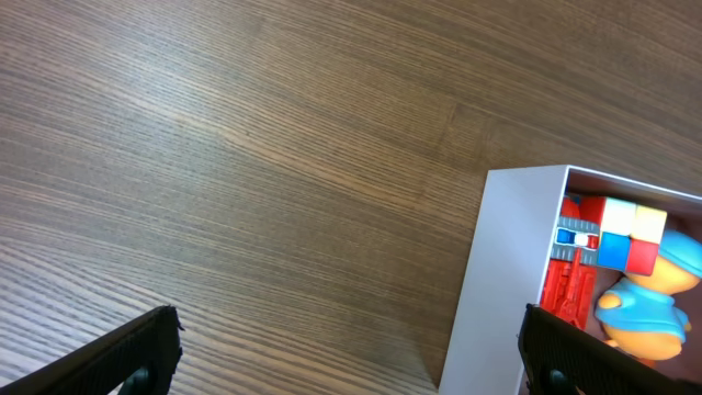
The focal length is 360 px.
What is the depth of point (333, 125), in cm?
27.5
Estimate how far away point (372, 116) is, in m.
0.278
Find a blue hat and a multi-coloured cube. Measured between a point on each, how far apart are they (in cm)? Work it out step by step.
Blue hat: pixel (681, 248), depth: about 26.2 cm
Multi-coloured cube: pixel (632, 223), depth: about 25.0 cm
Gap in the image plane: about 5.1 cm
Depth gap = 26.2 - 25.0 = 1.2 cm
Distance = sqrt(gap in the image plane^2 + depth gap^2) = sqrt(5.1^2 + 1.2^2) = 5.2 cm
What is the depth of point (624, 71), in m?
0.303
